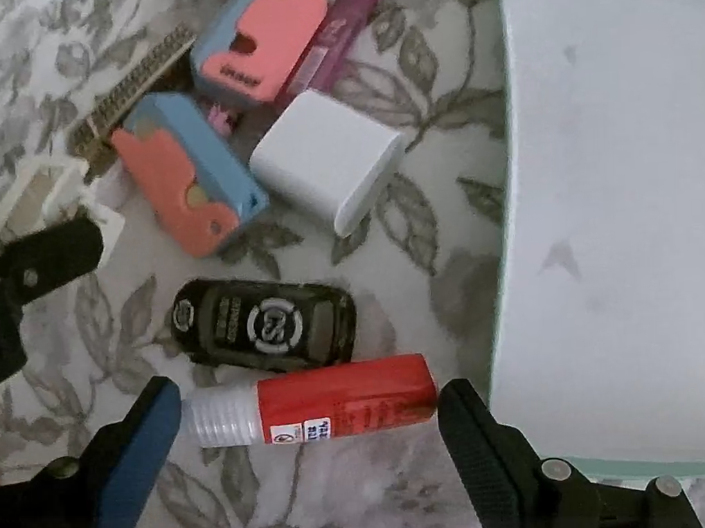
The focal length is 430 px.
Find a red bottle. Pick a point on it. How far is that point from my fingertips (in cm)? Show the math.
Where the fingertips would meet: pixel (308, 385), depth ≈ 12.9 cm
Red bottle: pixel (341, 401), depth ≈ 11.6 cm
Forward = object depth − fingertip depth = 11.6 − 12.9 = -1.3 cm
Right of the fingertips ≈ 0.9 cm
Down from the fingertips ≈ 0.1 cm
Straight-line distance = √(forward² + right² + down²) = √((-1.3)² + 0.9² + 0.1²) = 1.6 cm
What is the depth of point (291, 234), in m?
0.17
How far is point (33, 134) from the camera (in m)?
0.23
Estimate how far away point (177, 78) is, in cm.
16.9
